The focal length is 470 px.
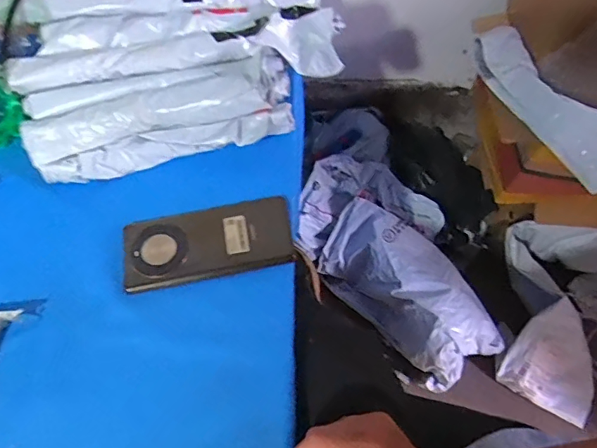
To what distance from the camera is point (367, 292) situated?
1.007 metres

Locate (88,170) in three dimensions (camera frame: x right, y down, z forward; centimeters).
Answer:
(-21.9, -5.6, 50.3)

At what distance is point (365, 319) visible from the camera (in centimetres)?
103.1

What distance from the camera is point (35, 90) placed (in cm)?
51.2

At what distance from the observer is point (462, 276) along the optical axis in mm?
952

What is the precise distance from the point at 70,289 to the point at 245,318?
169 mm

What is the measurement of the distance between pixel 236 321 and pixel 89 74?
307 mm

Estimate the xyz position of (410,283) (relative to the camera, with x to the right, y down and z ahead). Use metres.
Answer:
(0.219, 0.116, 0.919)

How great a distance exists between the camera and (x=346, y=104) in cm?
104.8

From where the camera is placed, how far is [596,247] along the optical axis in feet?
3.243

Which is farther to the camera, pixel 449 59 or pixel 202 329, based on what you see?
pixel 449 59

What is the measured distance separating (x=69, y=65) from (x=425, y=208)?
0.719m

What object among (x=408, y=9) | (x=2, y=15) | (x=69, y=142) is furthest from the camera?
(x=408, y=9)

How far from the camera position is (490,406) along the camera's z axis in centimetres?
98.3

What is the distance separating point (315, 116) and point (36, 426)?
2.664 ft

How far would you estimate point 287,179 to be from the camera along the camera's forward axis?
714 mm

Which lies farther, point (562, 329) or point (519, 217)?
point (519, 217)

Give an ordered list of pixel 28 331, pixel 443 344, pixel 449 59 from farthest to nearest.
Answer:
pixel 449 59 → pixel 443 344 → pixel 28 331

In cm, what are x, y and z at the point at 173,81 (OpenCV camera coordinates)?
(-13.4, -15.3, 51.5)

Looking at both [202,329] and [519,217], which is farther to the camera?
[519,217]

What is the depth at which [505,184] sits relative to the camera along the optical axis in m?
0.851

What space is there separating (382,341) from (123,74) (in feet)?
2.411

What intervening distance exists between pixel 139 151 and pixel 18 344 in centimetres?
21.6
